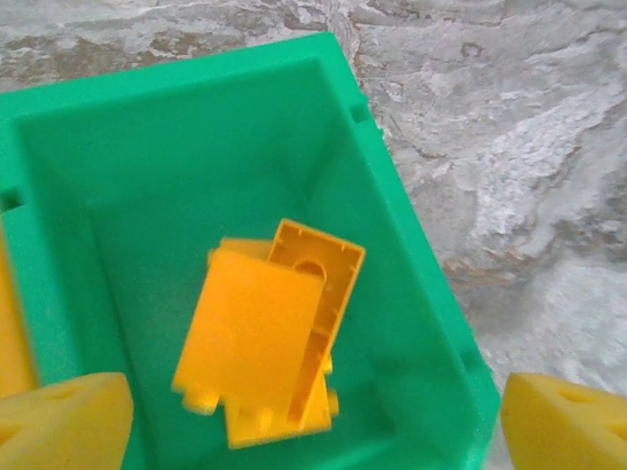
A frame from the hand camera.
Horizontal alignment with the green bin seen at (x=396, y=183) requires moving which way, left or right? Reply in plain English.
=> The side of the gripper that the green bin seen at (x=396, y=183) is on is the right.
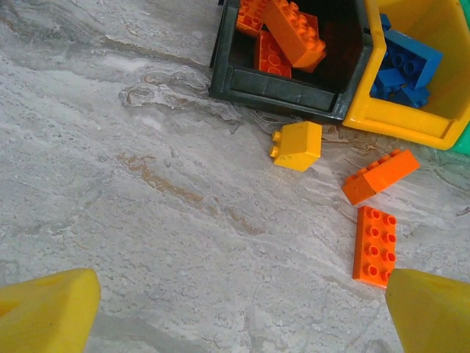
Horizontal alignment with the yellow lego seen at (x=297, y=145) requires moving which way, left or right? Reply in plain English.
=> The side of the gripper that the yellow lego seen at (x=297, y=145) is on is the right.
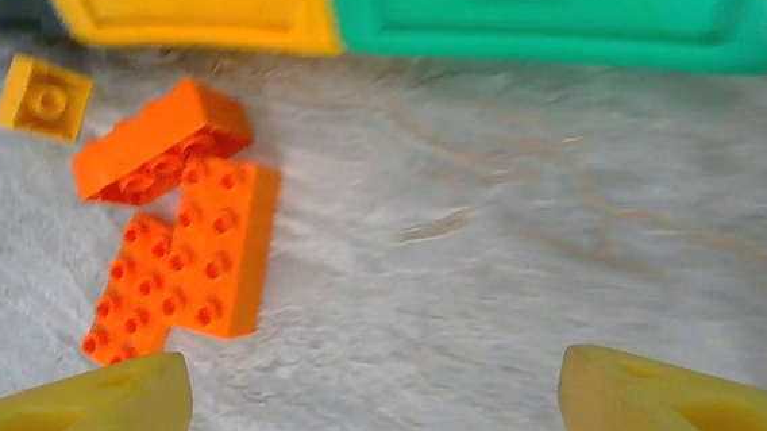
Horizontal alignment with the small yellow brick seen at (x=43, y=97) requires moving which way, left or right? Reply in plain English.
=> The side of the gripper that the small yellow brick seen at (x=43, y=97) is on is the left.
